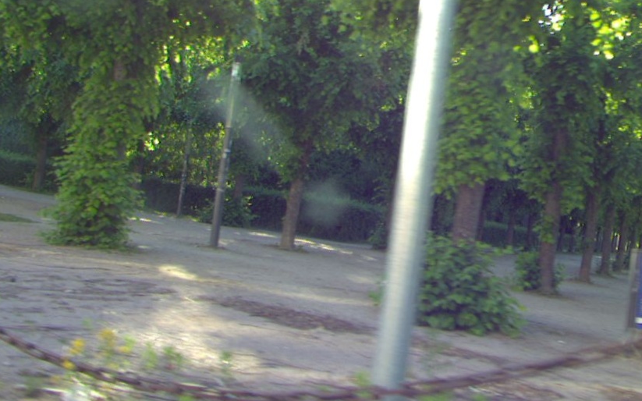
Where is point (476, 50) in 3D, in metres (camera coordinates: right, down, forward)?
(2.01, -1.86, 9.79)

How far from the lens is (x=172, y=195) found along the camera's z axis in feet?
126

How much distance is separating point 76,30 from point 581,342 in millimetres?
9269

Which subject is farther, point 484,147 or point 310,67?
point 310,67

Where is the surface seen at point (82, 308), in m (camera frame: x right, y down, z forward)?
(-2.13, 0.94, 7.27)

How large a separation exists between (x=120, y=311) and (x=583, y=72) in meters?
10.0

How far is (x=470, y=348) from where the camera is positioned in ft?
26.7

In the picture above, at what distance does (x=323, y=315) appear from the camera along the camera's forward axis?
910 cm

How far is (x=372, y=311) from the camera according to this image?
1000cm

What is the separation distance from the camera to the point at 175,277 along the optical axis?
1070cm

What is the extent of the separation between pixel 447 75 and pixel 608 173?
19686mm

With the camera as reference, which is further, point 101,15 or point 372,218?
point 372,218

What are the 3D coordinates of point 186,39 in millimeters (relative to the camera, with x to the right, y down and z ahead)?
(-2278, -2685, 13766)

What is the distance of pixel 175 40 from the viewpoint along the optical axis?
45.7 feet

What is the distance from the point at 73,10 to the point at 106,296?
6.10 m

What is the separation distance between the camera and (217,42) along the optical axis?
13899 mm

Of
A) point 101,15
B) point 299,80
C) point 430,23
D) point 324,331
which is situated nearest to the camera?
point 430,23

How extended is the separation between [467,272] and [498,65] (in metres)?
2.61

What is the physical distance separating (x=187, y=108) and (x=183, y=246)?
523 inches

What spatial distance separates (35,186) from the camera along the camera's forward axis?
3723 centimetres

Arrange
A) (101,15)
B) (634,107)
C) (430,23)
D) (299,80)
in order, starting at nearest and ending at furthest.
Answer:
1. (430,23)
2. (101,15)
3. (634,107)
4. (299,80)

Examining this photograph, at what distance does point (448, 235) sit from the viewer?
1008 cm

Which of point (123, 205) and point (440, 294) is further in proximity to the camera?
point (123, 205)
